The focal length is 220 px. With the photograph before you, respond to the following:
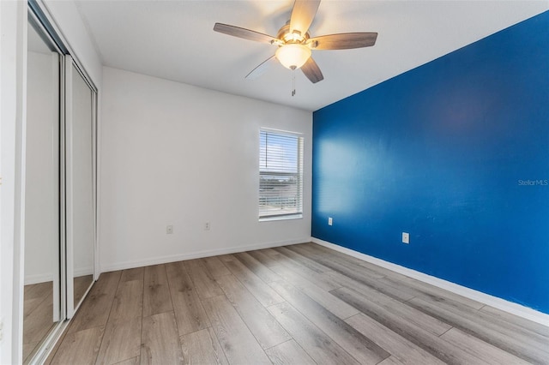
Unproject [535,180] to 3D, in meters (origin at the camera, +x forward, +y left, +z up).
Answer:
(1.76, -2.13, 0.02)

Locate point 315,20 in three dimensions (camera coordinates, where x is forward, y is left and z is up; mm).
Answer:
(1772, -333, 1323)

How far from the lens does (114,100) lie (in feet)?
8.56

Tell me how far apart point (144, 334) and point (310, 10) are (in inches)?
97.4

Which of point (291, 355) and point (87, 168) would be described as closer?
point (291, 355)

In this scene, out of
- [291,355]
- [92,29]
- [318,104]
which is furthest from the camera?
[318,104]

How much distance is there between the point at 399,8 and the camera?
5.45 ft

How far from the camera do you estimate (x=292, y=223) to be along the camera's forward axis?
390 cm

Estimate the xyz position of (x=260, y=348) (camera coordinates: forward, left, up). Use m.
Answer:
(1.41, 0.09, -1.08)

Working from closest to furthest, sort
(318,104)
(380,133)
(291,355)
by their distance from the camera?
(291,355) < (380,133) < (318,104)

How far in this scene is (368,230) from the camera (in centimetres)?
305

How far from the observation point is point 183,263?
112 inches

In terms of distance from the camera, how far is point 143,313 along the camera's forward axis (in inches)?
69.7

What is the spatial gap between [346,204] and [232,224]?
180 centimetres

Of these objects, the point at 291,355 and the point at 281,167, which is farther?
the point at 281,167

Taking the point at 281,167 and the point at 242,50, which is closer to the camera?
the point at 242,50

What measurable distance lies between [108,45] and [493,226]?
4080 mm

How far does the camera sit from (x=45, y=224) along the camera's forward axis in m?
1.40

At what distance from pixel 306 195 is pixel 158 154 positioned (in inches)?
99.6

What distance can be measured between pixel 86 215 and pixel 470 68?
3.96 m

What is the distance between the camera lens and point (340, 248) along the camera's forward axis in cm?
346

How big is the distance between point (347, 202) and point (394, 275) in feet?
3.80

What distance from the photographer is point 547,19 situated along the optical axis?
1.71 m
